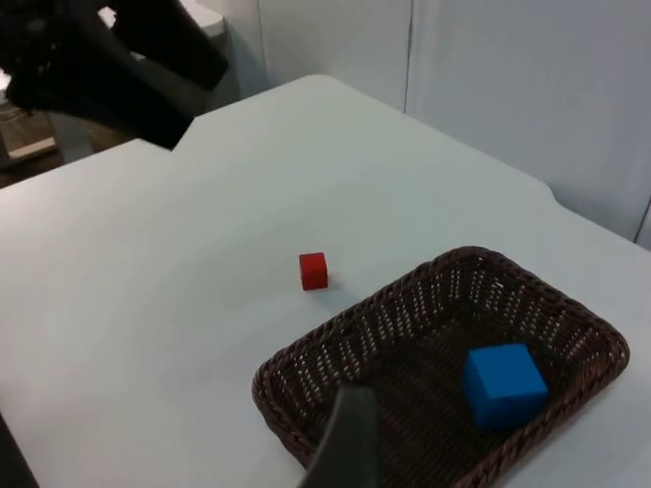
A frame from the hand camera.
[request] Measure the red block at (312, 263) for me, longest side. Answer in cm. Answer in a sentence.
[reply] From one end to the other, the red block at (312, 263) is roughly 4.0 centimeters.
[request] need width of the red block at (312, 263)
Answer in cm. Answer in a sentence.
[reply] The red block at (312, 263) is roughly 2.8 centimeters across.
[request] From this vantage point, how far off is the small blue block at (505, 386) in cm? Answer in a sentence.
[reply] The small blue block at (505, 386) is at a depth of 51.6 centimeters.
